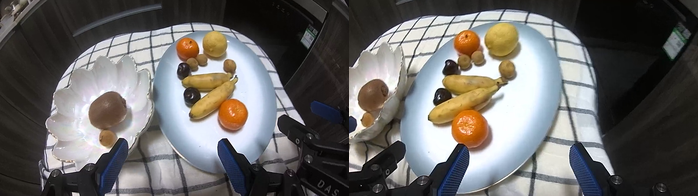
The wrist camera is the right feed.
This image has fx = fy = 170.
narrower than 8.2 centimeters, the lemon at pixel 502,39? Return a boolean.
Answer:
true
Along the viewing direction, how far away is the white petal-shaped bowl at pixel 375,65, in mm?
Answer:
252
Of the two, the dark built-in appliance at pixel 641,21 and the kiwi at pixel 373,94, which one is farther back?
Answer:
dark built-in appliance
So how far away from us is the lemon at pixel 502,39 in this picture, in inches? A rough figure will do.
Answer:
10
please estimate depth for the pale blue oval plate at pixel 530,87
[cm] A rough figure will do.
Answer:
26
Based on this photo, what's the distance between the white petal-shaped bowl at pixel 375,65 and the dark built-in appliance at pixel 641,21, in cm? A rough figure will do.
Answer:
65
